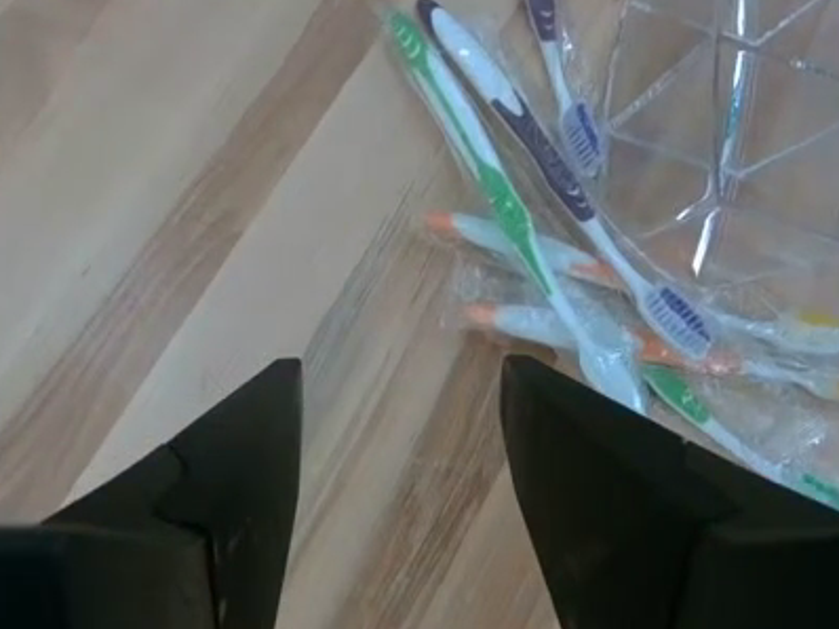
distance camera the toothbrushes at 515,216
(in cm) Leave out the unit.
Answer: 26.1
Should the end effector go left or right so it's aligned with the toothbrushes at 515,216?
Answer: right
